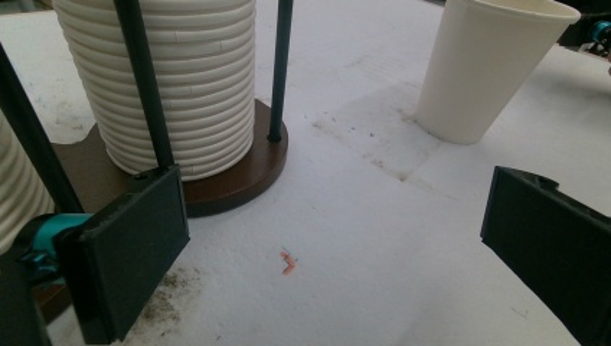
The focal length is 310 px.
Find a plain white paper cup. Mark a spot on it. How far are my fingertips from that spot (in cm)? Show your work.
Where the fingertips would meet: at (334, 190), depth ≈ 11.2 cm
Plain white paper cup: at (499, 33), depth ≈ 17.2 cm
Forward = object depth − fingertip depth = 17.2 − 11.2 = 6.0 cm
Right of the fingertips ≈ 9.8 cm
Down from the fingertips ≈ -8.4 cm
Total distance = √(forward² + right² + down²) = √(6.0² + 9.8² + (-8.4)²) = 14.2 cm
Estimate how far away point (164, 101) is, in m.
0.120
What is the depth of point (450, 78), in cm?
20.3
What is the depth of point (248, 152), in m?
0.171
